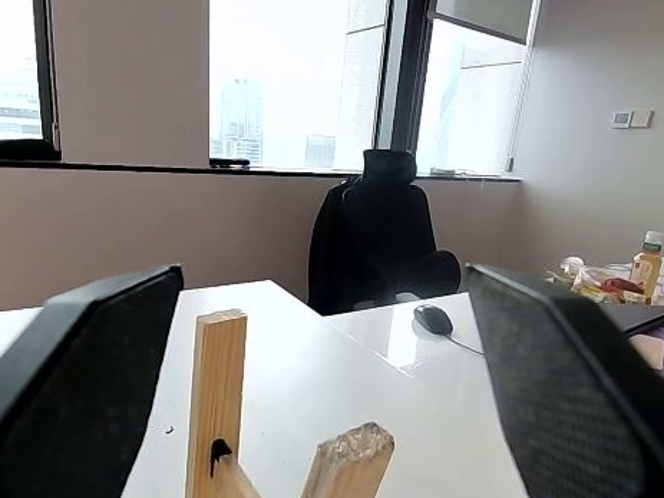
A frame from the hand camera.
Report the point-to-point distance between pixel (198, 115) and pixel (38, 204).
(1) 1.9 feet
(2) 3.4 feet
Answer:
(1)
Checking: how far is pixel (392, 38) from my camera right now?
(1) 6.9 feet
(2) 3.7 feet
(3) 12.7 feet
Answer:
(1)
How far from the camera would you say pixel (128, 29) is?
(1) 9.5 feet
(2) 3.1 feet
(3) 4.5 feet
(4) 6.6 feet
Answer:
(3)
